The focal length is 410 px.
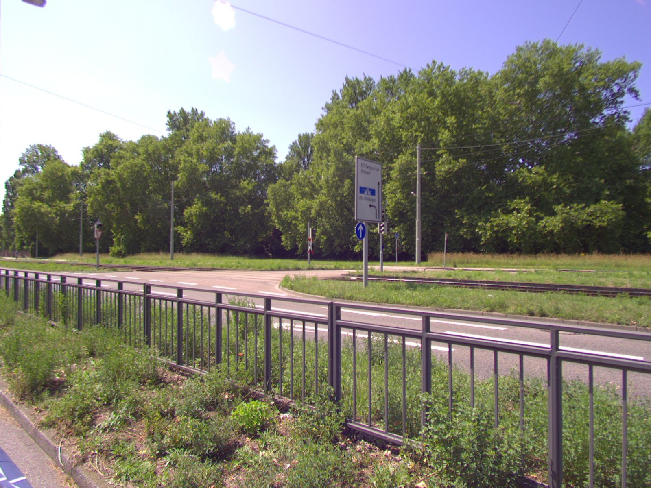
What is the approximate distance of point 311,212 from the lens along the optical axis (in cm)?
4974

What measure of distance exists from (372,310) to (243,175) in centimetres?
5850

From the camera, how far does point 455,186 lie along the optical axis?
42.6m

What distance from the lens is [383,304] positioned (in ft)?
39.7

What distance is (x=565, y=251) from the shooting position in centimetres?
3894

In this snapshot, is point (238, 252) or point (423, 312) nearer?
point (423, 312)

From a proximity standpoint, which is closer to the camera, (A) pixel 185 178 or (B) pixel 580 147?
(B) pixel 580 147

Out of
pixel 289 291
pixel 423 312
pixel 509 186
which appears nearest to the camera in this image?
pixel 423 312

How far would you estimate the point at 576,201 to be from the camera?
4239 centimetres

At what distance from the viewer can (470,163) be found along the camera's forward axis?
44.5m

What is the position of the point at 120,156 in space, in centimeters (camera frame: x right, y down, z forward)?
(-3647, -1513, 7045)

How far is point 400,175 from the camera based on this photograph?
42.8 m

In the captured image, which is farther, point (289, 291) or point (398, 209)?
point (398, 209)

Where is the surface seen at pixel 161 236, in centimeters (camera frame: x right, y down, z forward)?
(-2658, -115, 6440)

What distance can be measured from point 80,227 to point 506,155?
66.8 m

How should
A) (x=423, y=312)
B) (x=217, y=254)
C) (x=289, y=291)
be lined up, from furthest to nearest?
1. (x=217, y=254)
2. (x=289, y=291)
3. (x=423, y=312)

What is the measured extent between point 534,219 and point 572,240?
4.18m

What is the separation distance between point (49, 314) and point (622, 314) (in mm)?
11464

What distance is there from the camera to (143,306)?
7.64 meters

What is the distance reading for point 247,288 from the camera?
17.3m

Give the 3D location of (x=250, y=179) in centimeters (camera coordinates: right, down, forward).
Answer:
(-1286, -1070, 6861)

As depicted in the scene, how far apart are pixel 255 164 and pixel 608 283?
193 feet

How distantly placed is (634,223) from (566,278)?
30328mm
